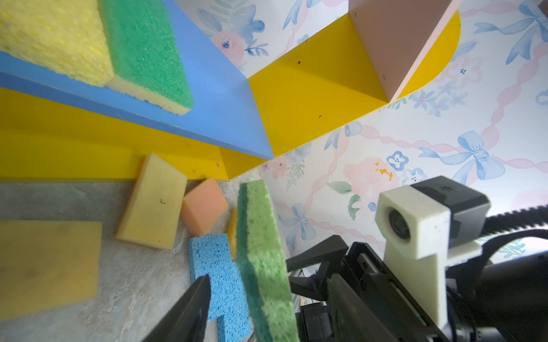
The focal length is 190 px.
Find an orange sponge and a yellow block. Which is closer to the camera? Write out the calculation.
Orange sponge: at (204, 202), depth ≈ 35.3 cm
Yellow block: at (48, 251), depth ≈ 16.7 cm
Comparison: 16.7 < 35.3
Closer: yellow block
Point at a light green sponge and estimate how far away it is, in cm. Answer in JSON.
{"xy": [267, 314], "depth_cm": 7.9}
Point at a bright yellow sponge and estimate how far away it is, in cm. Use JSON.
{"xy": [52, 33], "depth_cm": 10.2}
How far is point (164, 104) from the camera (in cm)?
17.0
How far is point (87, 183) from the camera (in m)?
0.228
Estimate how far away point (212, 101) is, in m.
0.271
